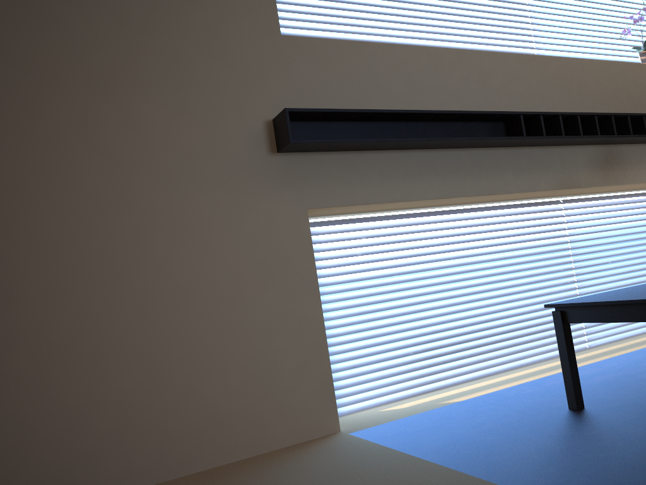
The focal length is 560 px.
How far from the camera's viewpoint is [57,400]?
2.79 meters

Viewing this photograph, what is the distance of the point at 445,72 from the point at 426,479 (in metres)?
2.96

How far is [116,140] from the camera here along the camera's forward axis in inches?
121

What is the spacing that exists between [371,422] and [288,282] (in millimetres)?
1045

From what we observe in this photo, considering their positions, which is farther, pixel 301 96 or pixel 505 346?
pixel 505 346

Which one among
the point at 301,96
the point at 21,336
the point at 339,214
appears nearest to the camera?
the point at 21,336

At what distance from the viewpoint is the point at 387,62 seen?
395 cm

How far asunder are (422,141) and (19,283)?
2.56m

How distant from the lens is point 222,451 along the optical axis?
312cm

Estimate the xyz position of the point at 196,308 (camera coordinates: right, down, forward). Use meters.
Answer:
(-0.71, 0.29, 3.15)

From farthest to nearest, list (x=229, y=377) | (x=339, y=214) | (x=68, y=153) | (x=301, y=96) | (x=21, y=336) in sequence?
(x=339, y=214)
(x=301, y=96)
(x=229, y=377)
(x=68, y=153)
(x=21, y=336)

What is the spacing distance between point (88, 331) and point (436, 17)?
368 centimetres

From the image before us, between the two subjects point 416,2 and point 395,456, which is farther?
point 416,2

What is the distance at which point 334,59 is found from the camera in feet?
12.3

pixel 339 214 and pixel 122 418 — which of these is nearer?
pixel 122 418

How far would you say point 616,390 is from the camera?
11.3 ft

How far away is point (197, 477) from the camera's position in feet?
9.71

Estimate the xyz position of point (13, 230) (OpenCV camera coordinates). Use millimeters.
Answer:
(-1545, -135, 2793)

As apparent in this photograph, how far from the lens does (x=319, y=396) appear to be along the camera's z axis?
3419 mm

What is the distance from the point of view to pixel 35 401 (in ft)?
9.02

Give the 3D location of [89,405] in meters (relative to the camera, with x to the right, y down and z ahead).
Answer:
(-1.19, 0.76, 2.85)

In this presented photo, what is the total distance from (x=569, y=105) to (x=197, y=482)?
413 cm

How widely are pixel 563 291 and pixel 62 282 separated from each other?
13.2 ft
